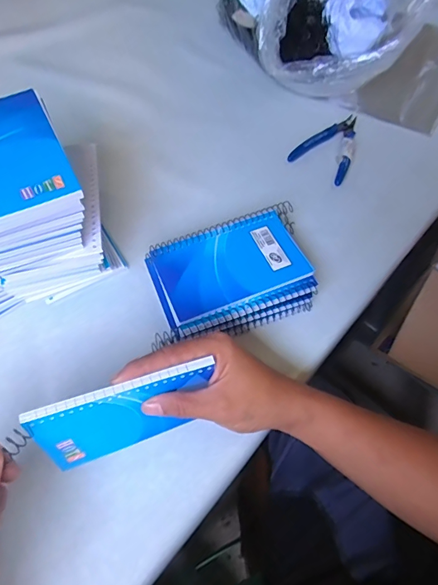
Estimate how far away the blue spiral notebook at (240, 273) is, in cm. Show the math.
Edge pixels: (156, 290), (294, 240)
True size parallel to the image plane ≈ 13.6 cm
Size in pixels = √((294 − 156)² + (290 − 240)²) = 147 px
Focal length ≈ 420 px
Depth = focal length × true size / size in pixels = 420 × 13.6 / 147 = 38.9 cm
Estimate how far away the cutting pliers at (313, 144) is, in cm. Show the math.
Edge pixels: (287, 160), (356, 117)
True size parallel to the image plane ≈ 9.9 cm
Size in pixels = √((356 − 287)² + (160 − 117)²) = 81 px
Depth = focal length × true size / size in pixels = 420 × 9.9 / 81 = 51.3 cm
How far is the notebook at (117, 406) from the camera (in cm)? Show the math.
Edge pixels: (20, 425), (215, 364)
True size parallel to the image plane ≈ 14.9 cm
Size in pixels = √((215 − 20)² + (425 − 364)²) = 204 px
Depth = focal length × true size / size in pixels = 420 × 14.9 / 204 = 30.7 cm
